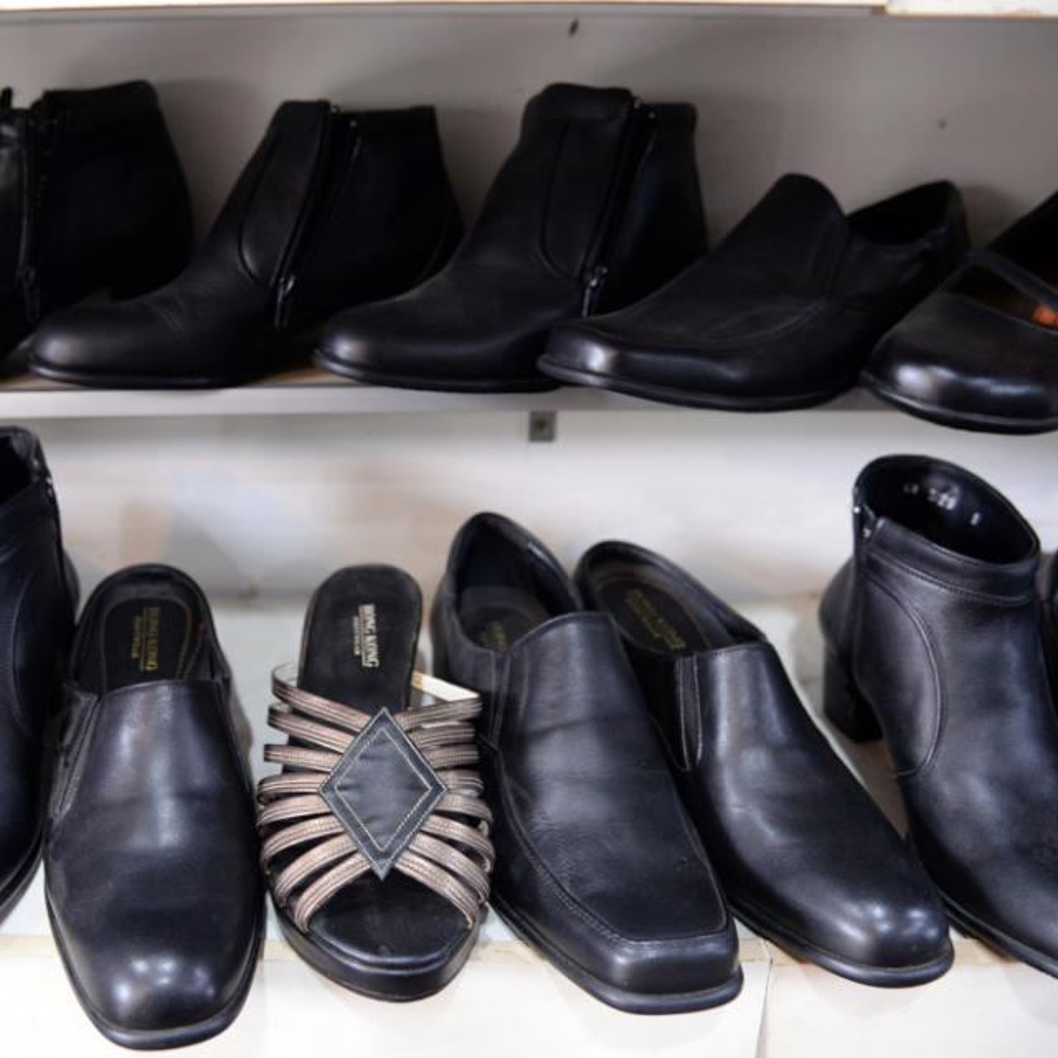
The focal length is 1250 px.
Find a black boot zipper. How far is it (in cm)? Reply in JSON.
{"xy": [304, 223], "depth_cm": 61.5}
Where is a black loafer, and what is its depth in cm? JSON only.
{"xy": [580, 783], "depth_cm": 52.7}
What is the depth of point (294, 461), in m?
0.760
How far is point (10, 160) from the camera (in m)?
0.601
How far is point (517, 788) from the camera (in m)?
0.537
